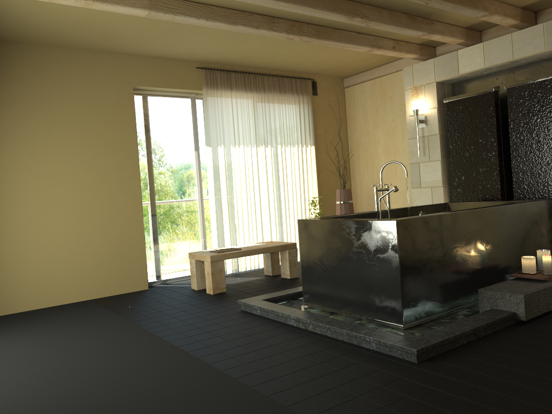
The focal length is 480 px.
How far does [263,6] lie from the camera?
4.27 metres

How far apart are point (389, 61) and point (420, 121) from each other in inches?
47.1

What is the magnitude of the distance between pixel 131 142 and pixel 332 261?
2893 mm

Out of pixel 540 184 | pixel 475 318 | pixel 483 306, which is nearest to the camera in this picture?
pixel 475 318

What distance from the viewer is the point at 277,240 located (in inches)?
254

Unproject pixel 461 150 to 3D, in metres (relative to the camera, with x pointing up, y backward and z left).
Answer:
(0.56, -5.41, -2.10)

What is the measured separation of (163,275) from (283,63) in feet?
10.1

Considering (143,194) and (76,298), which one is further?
(143,194)

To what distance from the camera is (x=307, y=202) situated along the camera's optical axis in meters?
6.78

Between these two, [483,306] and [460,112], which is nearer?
[483,306]

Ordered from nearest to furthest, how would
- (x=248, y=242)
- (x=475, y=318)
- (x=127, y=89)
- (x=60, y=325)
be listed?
(x=475, y=318)
(x=60, y=325)
(x=127, y=89)
(x=248, y=242)

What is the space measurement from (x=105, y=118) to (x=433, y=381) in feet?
14.1

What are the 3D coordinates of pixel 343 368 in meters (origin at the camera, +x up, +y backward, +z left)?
(-0.92, -2.62, -0.37)

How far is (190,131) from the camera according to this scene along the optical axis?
19.6 feet

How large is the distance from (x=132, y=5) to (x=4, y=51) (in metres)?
1.80

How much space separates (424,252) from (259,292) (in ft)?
6.57

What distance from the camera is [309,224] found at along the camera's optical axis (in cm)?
390

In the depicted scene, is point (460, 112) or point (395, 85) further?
point (395, 85)

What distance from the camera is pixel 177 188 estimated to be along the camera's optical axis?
5.86 meters

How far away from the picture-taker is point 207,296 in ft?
15.7

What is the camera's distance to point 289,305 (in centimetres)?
409

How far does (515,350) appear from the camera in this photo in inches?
106

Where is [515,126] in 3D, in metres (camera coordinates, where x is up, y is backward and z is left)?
(0.74, -4.89, -2.45)
